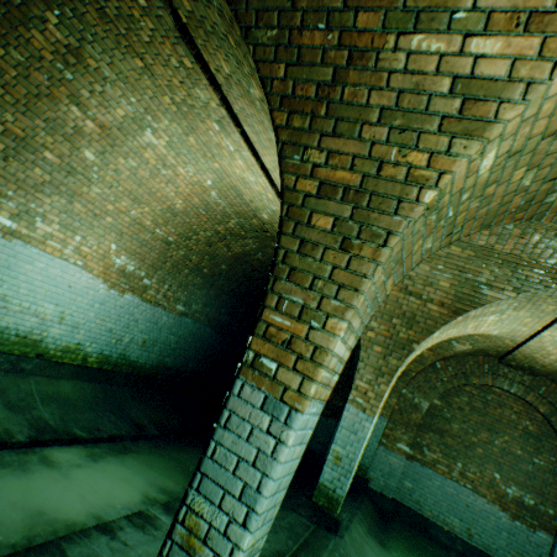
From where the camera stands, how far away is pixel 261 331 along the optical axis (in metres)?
2.43

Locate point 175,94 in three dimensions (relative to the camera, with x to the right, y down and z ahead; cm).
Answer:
(-123, -221, 448)

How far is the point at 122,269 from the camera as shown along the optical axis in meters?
7.44

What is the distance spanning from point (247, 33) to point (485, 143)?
1532 mm

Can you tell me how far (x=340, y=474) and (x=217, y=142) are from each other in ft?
18.0

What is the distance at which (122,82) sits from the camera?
4566 mm

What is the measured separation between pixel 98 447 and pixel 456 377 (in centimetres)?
890

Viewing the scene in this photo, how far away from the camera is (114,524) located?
14.3 ft

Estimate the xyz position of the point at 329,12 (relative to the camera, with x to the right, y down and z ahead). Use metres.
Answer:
(0.28, -1.47, 2.11)

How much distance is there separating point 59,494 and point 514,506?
33.5 feet

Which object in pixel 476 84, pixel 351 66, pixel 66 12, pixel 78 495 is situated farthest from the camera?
pixel 78 495

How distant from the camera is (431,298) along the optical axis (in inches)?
252

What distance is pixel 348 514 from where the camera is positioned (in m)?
7.90

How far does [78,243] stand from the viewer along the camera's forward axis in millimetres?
6307

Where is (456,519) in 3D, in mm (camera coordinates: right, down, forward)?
(4191, 5724, 10526)

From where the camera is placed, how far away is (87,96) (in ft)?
15.4

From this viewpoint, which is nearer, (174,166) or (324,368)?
(324,368)

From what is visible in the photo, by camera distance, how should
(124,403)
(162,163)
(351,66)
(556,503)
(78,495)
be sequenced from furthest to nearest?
1. (556,503)
2. (124,403)
3. (162,163)
4. (78,495)
5. (351,66)

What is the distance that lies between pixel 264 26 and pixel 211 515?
284 centimetres

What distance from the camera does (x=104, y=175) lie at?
5900mm

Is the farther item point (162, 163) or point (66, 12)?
point (162, 163)

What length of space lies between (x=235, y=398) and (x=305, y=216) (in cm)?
117

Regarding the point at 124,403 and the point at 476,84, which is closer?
the point at 476,84
